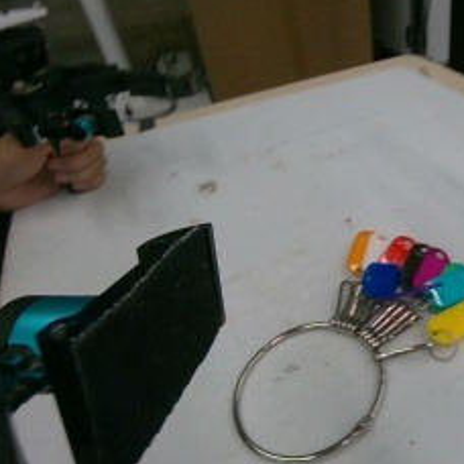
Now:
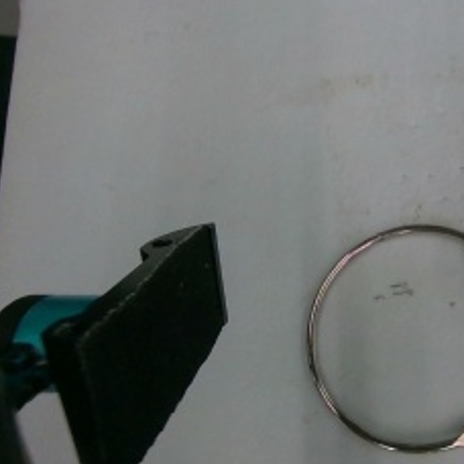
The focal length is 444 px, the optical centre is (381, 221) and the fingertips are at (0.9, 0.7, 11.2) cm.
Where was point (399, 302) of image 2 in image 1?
[293, 376]
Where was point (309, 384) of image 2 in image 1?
[244, 449]
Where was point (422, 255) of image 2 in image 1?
[299, 346]
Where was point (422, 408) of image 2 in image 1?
[326, 428]
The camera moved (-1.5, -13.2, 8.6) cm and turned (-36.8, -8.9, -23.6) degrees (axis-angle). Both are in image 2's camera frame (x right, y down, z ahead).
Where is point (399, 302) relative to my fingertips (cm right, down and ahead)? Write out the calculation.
Same point in image 1: (293, 376)
Lens distortion: small
Without the rotation = (293, 376) rotated by (36.8, 8.9, 23.6) degrees = (369, 54)
Shift in y = 54 - 302 = -248 px
Pixels from centre = 54 - 221 = -167 px
Depth = (focal length * move down - pixels from centre * move ahead) / shift = (444 * (-13.2) - (-167) * 8.6) / (-248) = (-5860.8 - (-1436.2)) / (-248) = -4424.6 / (-248) = 17.8 cm
Right of the camera = (x - centre x) * depth / focal length = (399 - 381) * 17.8 / 444 = 0.7 cm
Down from the camera = (y - centre y) * depth / focal length = (302 - 221) * 17.8 / 444 = 3.2 cm
From the fingertips = (right, down, depth) - fingertips = (0.7, 3.2, 17.8) - (0.9, 0.7, 11.2) = (-0.2, 2.5, 6.6) cm
Between the fingers? no
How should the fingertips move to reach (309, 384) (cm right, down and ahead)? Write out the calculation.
Same point in image 1: (244, 449)
Lens distortion: small
Without the rotation = (244, 449) rotated by (36.8, 8.9, 23.6) degrees = (309, 98)
Shift in y = 98 - 384 = -286 px
Pixels from centre = 98 - 221 = -123 px
Depth = (focal length * move down - pixels from centre * move ahead) / shift = (444 * (-13.2) - (-123) * 8.6) / (-286) = (-5860.8 - (-1057.8)) / (-286) = -4803 / (-286) = 16.8 cm
Right of the camera = (x - centre x) * depth / focal length = (309 - 381) * 16.8 / 444 = -2.7 cm
Down from the camera = (y - centre y) * depth / focal length = (384 - 221) * 16.8 / 444 = 6.2 cm
From the fingertips = (right, down, depth) - fingertips = (-2.7, 6.2, 16.8) - (0.9, 0.7, 11.2) = (-3.6, 5.5, 5.6) cm
Between the fingers? no
